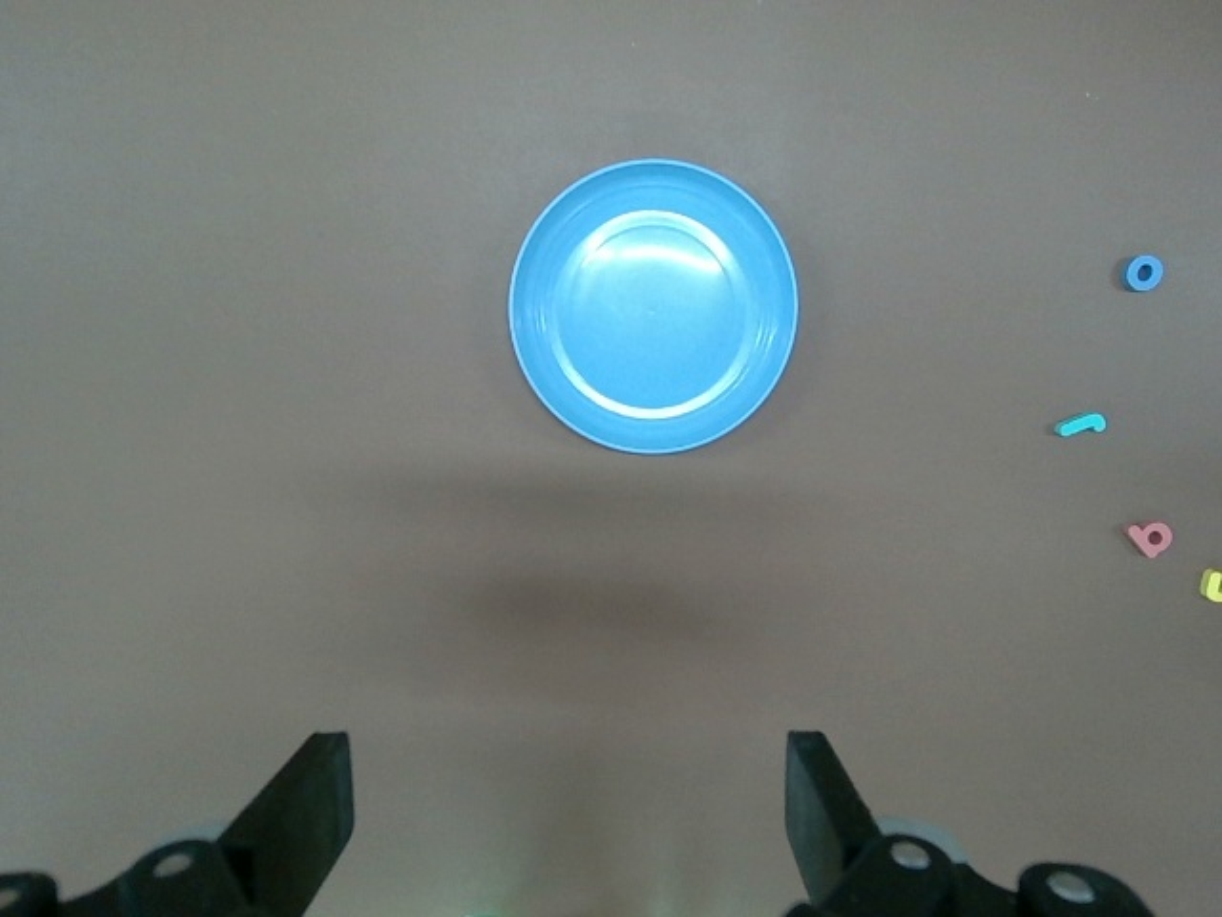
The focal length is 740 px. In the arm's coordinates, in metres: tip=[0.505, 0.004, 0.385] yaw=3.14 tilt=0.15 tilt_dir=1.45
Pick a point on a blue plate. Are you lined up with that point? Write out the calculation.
Blue plate: at (653, 306)
Where the gripper would land: (610, 433)
Offset right in the picture ≈ 0.031 m
Offset up in the picture ≈ 0.087 m
Picture right, in the arm's axes = (cos(yaw), sin(yaw)) = (cos(3.14), sin(3.14)) = (-1.000, 0.002)
Picture up, in the arm's axes = (-sin(yaw), cos(yaw)) = (-0.002, -1.000)
Move = offset right × picture right + offset up × picture up = 0.031 × (-1.000, 0.002) + 0.087 × (-0.002, -1.000) = (-0.031, -0.087) m
Target = tip + move = (0.505, 0.004) + (-0.031, -0.087) = (0.474, -0.083) m
Length of the move = √((-0.031)² + (-0.087)²) = 0.092 m
Lined up (within 0.02 m)? 0.092 ≥ 0.02, so no
